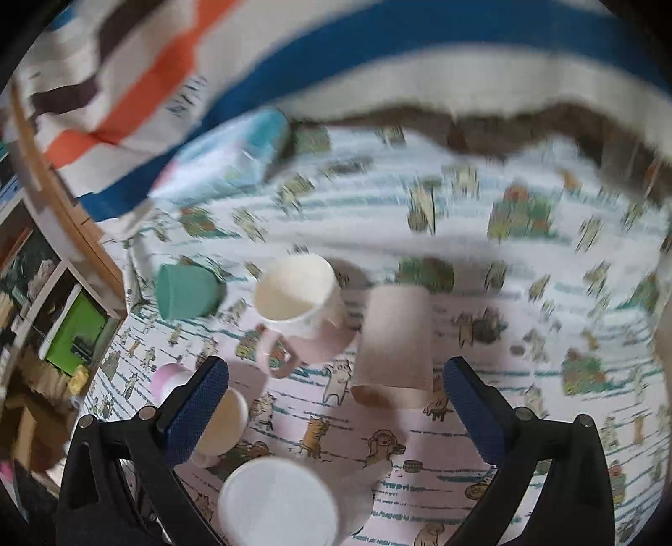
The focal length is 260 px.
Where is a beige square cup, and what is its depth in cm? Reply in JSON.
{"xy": [393, 363], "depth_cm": 18.9}
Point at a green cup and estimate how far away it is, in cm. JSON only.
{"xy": [187, 290], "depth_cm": 34.4}
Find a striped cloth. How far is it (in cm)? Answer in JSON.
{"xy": [320, 61], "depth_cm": 17.8}
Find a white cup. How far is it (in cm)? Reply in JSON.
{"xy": [276, 501], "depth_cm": 10.0}
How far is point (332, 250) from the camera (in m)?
0.298
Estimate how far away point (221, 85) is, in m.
0.230
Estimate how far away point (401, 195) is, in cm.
22.0
